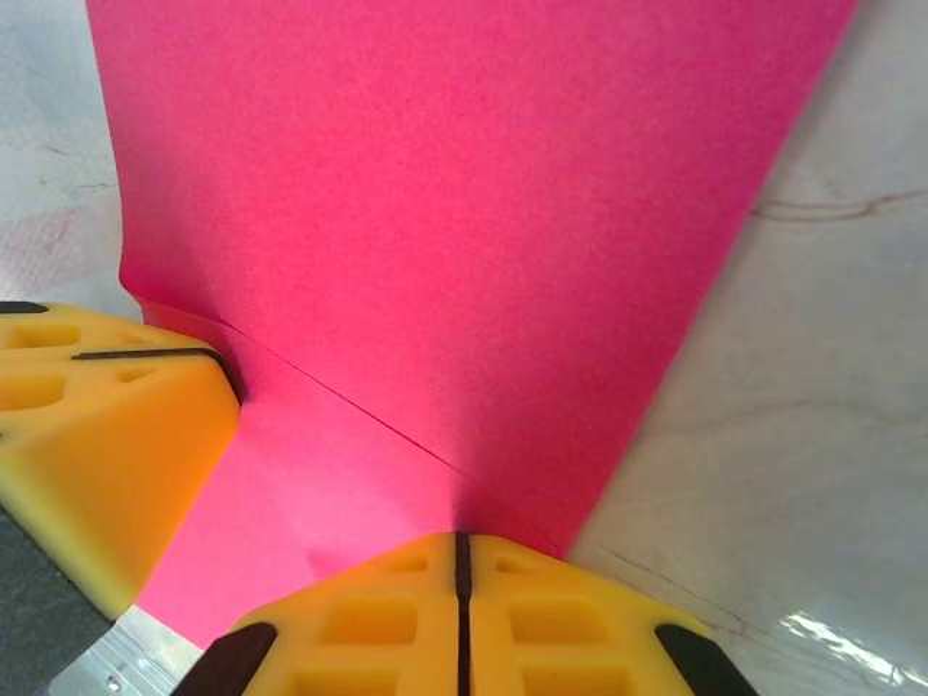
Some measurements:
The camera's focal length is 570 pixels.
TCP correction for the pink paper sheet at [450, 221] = Left by 0 centimetres, up by 6 centimetres.
